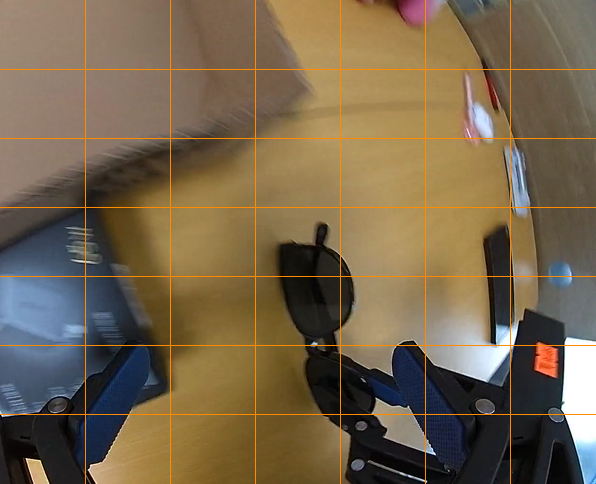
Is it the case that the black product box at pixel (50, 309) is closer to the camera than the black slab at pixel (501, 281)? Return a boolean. true
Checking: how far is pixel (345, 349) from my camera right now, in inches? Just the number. 8.7
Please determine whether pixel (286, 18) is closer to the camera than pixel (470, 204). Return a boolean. true
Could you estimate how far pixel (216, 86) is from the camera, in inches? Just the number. 6.7
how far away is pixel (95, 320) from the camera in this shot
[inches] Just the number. 4.2
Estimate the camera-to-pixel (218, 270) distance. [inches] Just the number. 7.0
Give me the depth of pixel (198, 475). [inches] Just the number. 6.3
